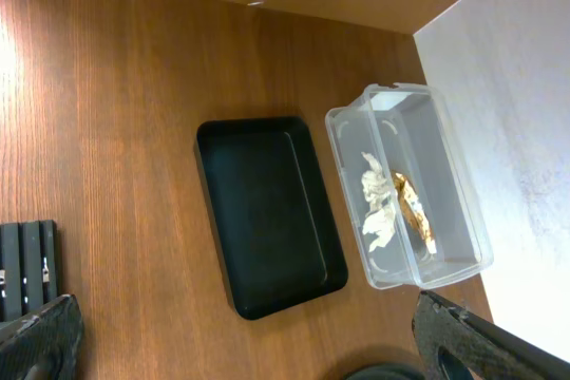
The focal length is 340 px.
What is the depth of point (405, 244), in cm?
49.0
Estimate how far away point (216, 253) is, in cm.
46.9
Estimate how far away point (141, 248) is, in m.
0.431
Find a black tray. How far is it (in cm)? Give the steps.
Pixel: (277, 236)
Endpoints: (244, 121), (295, 304)
Size in the image = √((295 − 244)² + (304 − 121)²) = 190 px
Actual size ≈ 28.0 cm
Depth = focal length × actual size ÷ size in the image = 340 × 28.0 ÷ 190 = 50.1 cm
